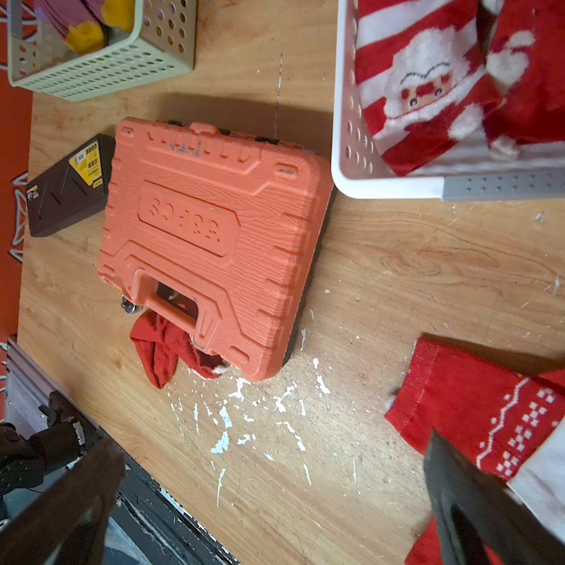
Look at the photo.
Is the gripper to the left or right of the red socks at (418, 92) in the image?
Left
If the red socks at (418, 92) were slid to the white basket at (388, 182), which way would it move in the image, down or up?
Down
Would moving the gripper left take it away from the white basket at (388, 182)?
Yes
